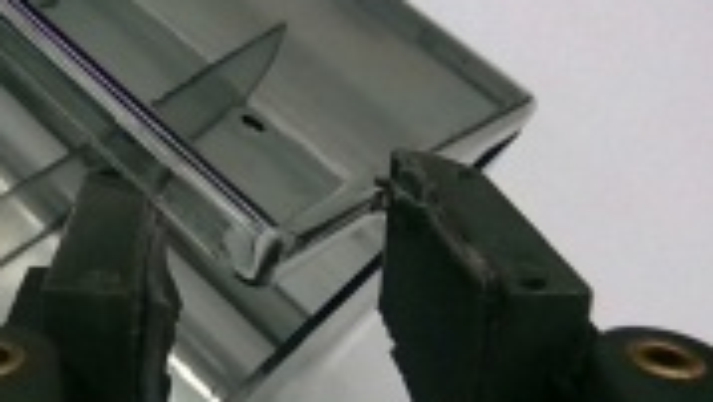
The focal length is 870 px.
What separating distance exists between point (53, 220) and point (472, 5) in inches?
6.47

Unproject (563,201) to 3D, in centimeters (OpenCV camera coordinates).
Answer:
(5.6, 0.0, 25.2)

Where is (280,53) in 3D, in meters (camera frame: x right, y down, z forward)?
(-0.020, -0.038, 0.224)

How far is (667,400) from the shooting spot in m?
0.069

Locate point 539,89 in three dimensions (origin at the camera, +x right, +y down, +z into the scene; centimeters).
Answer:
(5.5, -3.5, 27.9)

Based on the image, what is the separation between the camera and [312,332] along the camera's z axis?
0.145 metres

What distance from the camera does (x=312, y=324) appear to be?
14.3 cm

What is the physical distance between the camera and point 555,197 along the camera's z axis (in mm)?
252

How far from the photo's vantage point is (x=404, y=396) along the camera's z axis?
0.198 meters

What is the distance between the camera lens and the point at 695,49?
0.319 metres

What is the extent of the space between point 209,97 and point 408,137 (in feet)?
0.162

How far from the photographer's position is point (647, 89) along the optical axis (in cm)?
29.6

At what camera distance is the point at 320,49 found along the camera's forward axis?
216mm

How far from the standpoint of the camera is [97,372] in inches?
2.62
